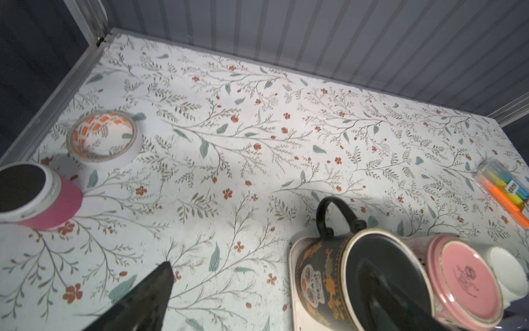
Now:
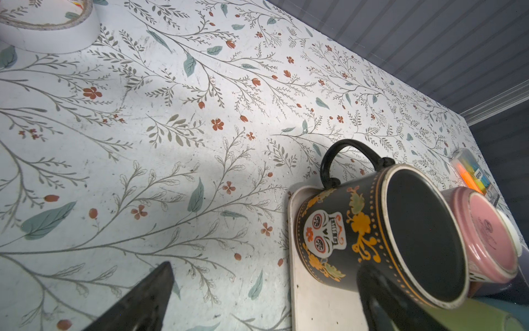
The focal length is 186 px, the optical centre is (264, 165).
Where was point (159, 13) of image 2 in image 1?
[179, 112]
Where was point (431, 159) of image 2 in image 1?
[448, 179]
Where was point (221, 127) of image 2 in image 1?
[230, 195]
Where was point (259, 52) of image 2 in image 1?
[258, 118]
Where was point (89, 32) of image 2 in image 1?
[137, 145]
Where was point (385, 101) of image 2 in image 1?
[388, 128]
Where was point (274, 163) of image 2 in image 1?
[276, 218]
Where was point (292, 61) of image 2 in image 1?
[288, 117]
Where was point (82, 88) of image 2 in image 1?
[135, 188]
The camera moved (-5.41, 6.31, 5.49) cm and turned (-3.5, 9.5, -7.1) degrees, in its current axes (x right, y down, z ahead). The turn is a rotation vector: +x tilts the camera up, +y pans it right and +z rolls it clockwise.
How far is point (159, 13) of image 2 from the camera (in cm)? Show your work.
Same point in image 1: (179, 112)
Lens distortion: small, but non-square pixels can throw off triangulation
Depth ≈ 26.4 cm
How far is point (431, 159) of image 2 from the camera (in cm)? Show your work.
Same point in image 1: (448, 179)
Lens distortion: small
Corrected for the turn = (448, 179) rotated by (3.5, -9.5, 7.1) degrees = (392, 184)
Parallax in x = 392 − 431 = -39 px
Pixels from centre = 392 − 264 = 128 px
Depth = (focal length × move right − pixels from centre × move ahead) / parallax = (186 × (-5.41) − 128 × 5.49) / (-39) = (-1006.26 − 702.72) / (-39) = -1708.98 / (-39) = 43.8 cm
